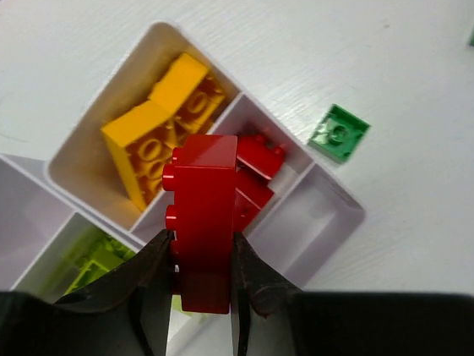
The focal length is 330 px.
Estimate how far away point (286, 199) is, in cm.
26.9
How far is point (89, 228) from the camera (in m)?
0.209
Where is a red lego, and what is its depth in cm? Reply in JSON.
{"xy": [200, 172], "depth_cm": 10.3}
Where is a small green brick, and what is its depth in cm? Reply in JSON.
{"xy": [340, 132], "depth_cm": 25.4}
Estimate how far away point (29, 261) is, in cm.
26.0
